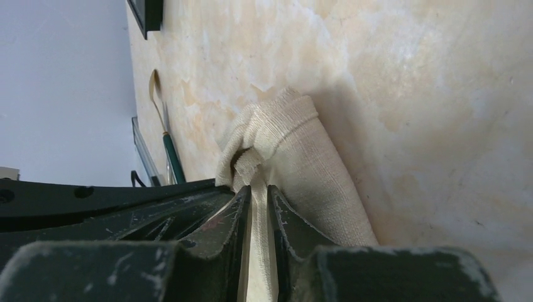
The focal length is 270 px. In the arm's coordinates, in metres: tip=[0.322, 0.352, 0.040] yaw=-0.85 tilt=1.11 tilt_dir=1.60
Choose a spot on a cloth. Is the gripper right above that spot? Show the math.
Cloth: pixel (280, 153)
Spot straight below the gripper: (260, 190)
Error right in the image ~ 0.020 m
Error up in the image ~ 0.025 m
Image right, in the arm's axes = (cos(yaw), sin(yaw)) = (cos(-0.85), sin(-0.85)) = (0.660, -0.751)
Image up, in the arm's axes = (-sin(yaw), cos(yaw)) = (0.751, 0.660)
Move = error right * image right + error up * image up = 0.020 * (0.660, -0.751) + 0.025 * (0.751, 0.660) = (0.032, 0.001) m
Goal = tip + move = (0.322, 0.352) + (0.032, 0.001) = (0.354, 0.353) m
Length of the move = sqrt(0.032**2 + 0.001**2) = 0.032 m
Lined up (within 0.02 m)? 0.032 >= 0.02, so no
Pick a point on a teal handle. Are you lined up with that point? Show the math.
Teal handle: pixel (167, 139)
Spot straight below the gripper: (260, 190)
Error right in the image ~ -0.263 m
Error up in the image ~ -0.024 m, after correcting for the viewing angle (in raw pixels, the point is above the landing spot)
Image right, in the arm's axes = (cos(yaw), sin(yaw)) = (cos(-0.85), sin(-0.85)) = (0.660, -0.751)
Image up, in the arm's axes = (-sin(yaw), cos(yaw)) = (0.751, 0.660)
Move = error right * image right + error up * image up = -0.263 * (0.660, -0.751) + (-0.024) * (0.751, 0.660) = (-0.192, 0.182) m
Goal = tip + move = (0.322, 0.352) + (-0.192, 0.182) = (0.130, 0.534) m
Length of the move = sqrt((-0.192)**2 + 0.182**2) = 0.265 m
Lined up (within 0.02 m)? 0.265 >= 0.02, so no
